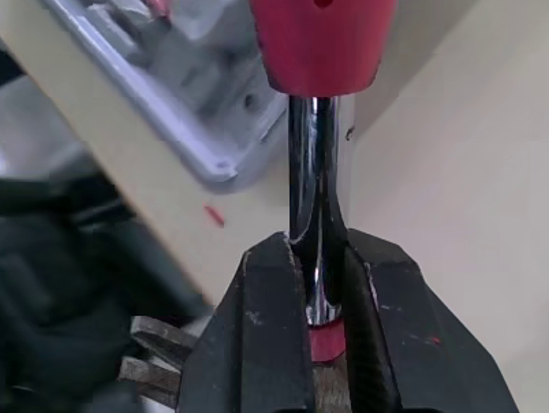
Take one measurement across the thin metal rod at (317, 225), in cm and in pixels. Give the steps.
Physical size ≈ 3.9 cm
Opposite edges: (316, 98), (319, 324)
Size in pixels = √((319 − 316)² + (324 − 98)²) = 226 px
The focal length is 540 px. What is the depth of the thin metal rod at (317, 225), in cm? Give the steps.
Depth = focal length × physical size / size in pixels = 540 × 3.9 / 226 = 9.3 cm
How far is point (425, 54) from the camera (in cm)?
15.8
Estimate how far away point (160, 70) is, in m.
0.205
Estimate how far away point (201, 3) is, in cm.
18.1
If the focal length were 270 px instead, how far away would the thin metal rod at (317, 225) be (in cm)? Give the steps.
Depth = focal length × physical size / size in pixels = 270 × 3.9 / 226 = 4.7 cm
